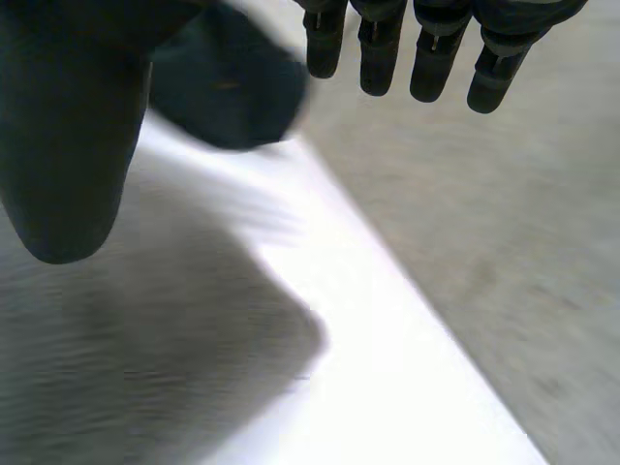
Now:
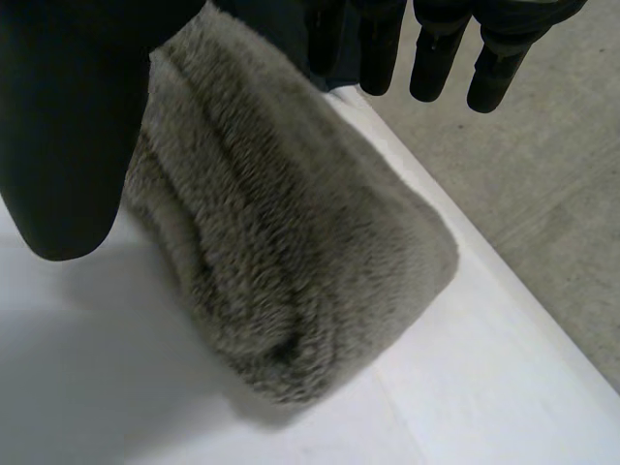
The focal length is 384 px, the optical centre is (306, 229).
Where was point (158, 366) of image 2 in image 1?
out of view
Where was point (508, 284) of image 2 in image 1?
[428, 342]
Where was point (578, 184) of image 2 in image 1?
[500, 239]
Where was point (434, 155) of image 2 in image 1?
[371, 204]
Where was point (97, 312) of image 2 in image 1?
out of view
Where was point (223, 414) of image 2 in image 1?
out of view
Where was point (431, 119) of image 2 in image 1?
[368, 168]
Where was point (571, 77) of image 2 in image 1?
[491, 136]
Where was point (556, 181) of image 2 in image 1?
[480, 235]
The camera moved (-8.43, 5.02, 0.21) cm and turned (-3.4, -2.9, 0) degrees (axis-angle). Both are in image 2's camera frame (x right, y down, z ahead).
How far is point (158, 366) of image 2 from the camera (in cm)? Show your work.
In image 1: out of view, so can't triangulate
Estimated depth ~ 12.4 cm
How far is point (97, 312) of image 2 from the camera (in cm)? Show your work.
In image 1: out of view, so can't triangulate
Estimated depth ~ 12.6 cm
